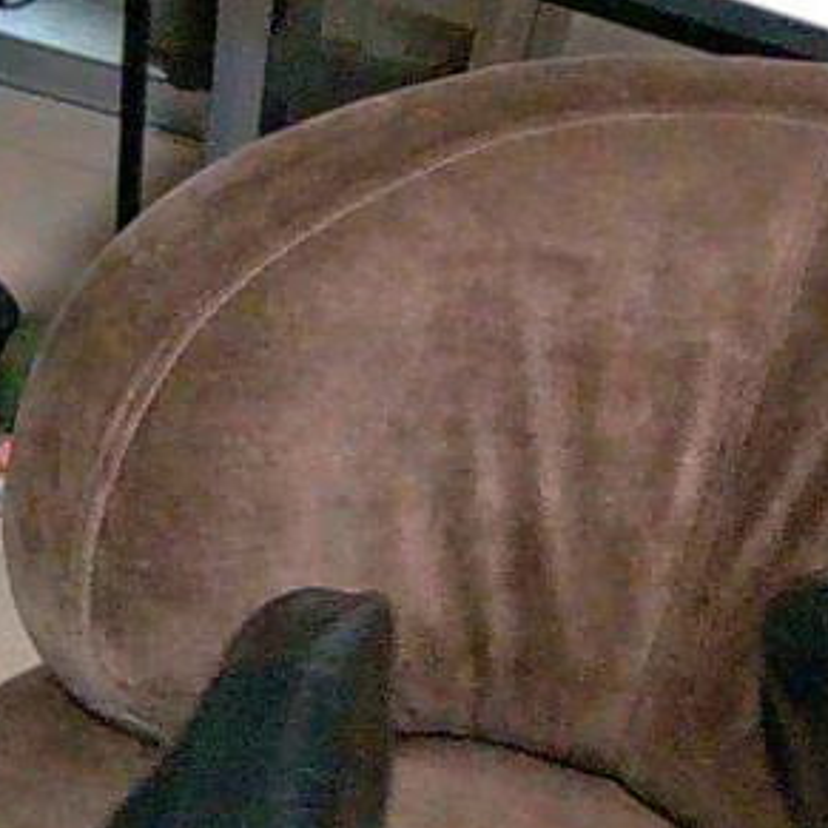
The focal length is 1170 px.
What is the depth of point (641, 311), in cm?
52.2
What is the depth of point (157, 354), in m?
0.482
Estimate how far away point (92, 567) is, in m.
0.506
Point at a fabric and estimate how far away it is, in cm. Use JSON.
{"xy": [559, 354], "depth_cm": 52.1}
